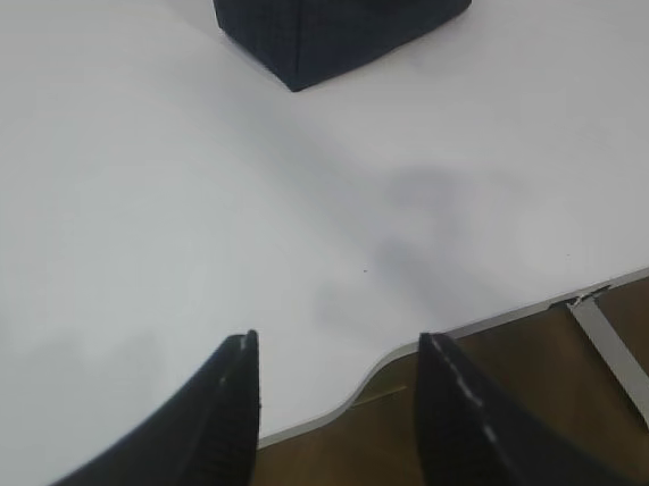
<question>Depth estimate for the spot at pixel [483, 462], please. Roughly is fine.</question>
<answer>Roughly 93 mm.</answer>
<question>Which of the metal strip at [623, 365] and the spot at pixel [404, 63] is at the front, depth-wise?</question>
<answer>The spot at pixel [404, 63].</answer>
<question>Measure how far the metal strip at [623, 365] and the spot at pixel [18, 264] are from each other. Roughly is fine.</question>
<answer>Roughly 1316 mm.</answer>
<question>which is deeper the spot at pixel [163, 278] or the spot at pixel [489, 95]</question>
<answer>The spot at pixel [489, 95].</answer>
<question>Estimate the distance between the camera and the spot at pixel [22, 239]. Roughly is fine.</question>
<answer>Roughly 462 mm.</answer>
<question>Give an estimate of the distance between the spot at pixel [22, 239] and the spot at pixel [404, 63]. Roughly is fine.</question>
<answer>Roughly 417 mm.</answer>
